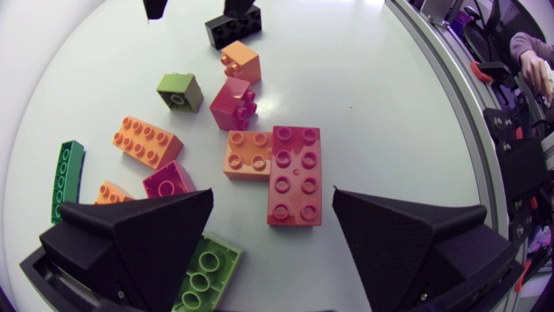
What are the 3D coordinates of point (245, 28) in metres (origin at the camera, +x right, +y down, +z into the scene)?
(-0.035, -0.143, 0.198)

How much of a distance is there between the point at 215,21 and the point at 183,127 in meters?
0.12

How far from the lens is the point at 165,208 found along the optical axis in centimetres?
6.5

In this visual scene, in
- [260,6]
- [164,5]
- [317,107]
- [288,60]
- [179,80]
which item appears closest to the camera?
[164,5]

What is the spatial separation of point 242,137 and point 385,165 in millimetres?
116

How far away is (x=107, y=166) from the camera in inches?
5.97

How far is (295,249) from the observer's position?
0.432ft

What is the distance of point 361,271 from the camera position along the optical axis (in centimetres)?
7.8

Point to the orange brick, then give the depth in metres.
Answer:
[247,155], 0.137 metres

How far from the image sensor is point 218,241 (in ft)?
0.37

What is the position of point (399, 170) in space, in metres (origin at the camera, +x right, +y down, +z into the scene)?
(0.104, 0.014, 0.151)

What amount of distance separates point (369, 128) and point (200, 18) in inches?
10.54

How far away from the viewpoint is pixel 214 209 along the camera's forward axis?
0.14 metres

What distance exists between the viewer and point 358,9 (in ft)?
0.80

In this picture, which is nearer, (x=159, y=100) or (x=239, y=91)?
(x=239, y=91)

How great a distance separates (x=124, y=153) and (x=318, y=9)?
0.31 meters

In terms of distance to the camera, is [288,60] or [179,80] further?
[288,60]

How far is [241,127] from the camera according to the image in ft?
0.50
